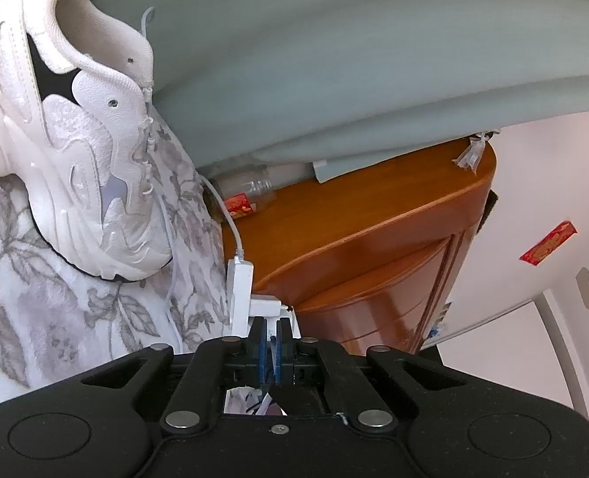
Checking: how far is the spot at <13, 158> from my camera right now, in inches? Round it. Approx. 5 in.
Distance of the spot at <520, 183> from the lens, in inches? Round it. Approx. 33 in.
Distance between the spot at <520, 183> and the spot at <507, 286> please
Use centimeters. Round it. Approx. 106 cm.
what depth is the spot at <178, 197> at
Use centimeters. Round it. Approx. 42 cm.
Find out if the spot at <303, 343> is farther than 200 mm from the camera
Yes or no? No.
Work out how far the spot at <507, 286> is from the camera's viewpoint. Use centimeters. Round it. Approx. 162 cm.
